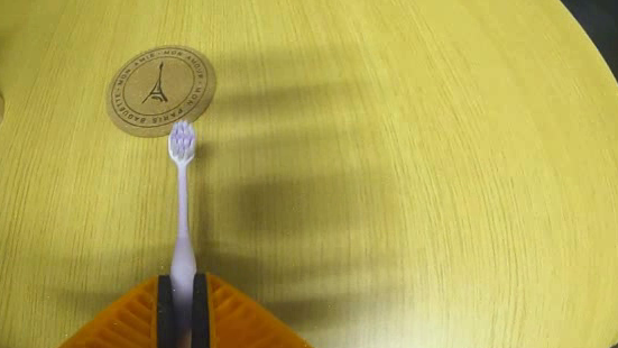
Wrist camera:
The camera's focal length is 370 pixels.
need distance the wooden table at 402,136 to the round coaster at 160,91 Just about 17.9 centimeters.
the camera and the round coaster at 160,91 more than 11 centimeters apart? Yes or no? yes
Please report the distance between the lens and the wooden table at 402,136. 24.0 centimeters, roughly.
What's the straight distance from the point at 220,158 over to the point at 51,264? I get 14.3 centimeters.
